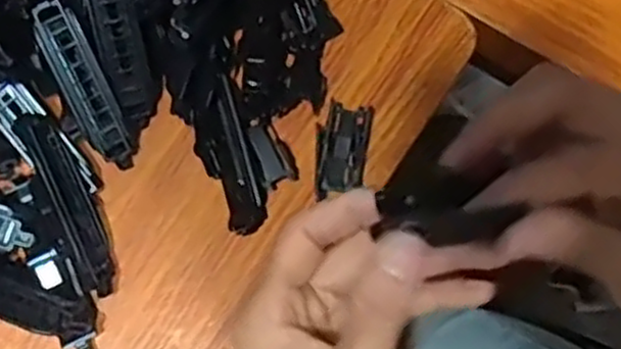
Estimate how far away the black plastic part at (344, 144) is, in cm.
34.5
